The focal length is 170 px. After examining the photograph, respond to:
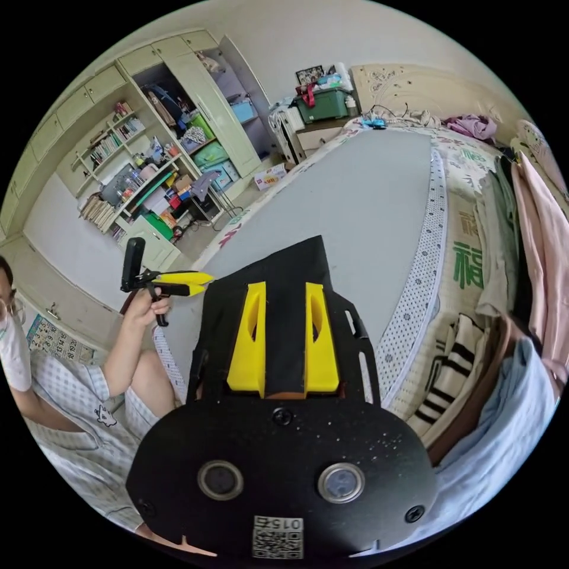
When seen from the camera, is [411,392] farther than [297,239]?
No

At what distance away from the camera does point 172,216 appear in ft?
5.60

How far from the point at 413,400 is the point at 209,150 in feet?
7.69

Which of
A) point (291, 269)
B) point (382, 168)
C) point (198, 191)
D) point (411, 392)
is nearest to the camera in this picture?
point (411, 392)

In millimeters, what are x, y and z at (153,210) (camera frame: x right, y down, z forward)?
(-1482, -895, 1454)

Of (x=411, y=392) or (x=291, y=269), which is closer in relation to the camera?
(x=411, y=392)

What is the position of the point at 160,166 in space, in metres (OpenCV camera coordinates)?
(-1.281, -1.286, 1.193)

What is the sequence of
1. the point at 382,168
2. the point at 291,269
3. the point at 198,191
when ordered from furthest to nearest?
the point at 198,191
the point at 382,168
the point at 291,269

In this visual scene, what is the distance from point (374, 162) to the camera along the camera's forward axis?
425mm

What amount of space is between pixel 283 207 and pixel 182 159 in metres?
1.75

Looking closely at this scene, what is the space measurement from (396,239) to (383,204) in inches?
4.49

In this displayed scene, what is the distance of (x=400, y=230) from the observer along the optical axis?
26.1 cm

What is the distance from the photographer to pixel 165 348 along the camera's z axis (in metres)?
0.33

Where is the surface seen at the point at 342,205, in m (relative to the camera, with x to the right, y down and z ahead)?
(0.140, -0.198, 0.355)

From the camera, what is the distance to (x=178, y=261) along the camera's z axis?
1.65 m

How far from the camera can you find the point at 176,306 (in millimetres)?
387

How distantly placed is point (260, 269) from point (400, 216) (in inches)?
11.92

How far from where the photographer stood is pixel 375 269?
0.24 meters

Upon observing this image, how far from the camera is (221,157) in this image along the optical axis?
5.023 ft

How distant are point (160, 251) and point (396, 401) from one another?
6.953 ft

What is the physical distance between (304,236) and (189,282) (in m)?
0.26

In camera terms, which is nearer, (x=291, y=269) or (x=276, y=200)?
(x=291, y=269)

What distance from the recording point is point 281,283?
0.25 metres
